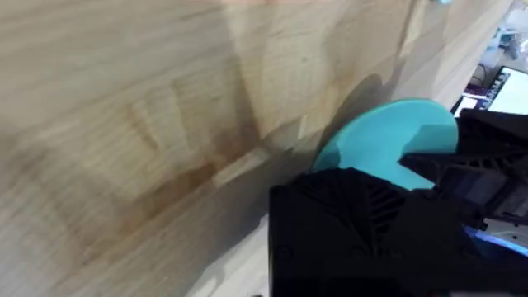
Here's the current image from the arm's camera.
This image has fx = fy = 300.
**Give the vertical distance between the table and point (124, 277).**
Roughly 0.000 m

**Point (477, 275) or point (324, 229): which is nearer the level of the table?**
Point (324, 229)

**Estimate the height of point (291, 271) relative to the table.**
Roughly 0.045 m

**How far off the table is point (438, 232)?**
Roughly 0.076 m

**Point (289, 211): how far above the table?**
Roughly 0.029 m

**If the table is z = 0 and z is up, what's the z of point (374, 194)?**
Roughly 0.049 m

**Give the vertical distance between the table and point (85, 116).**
Roughly 0.000 m

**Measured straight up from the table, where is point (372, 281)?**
Roughly 0.066 m

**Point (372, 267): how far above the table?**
Roughly 0.065 m

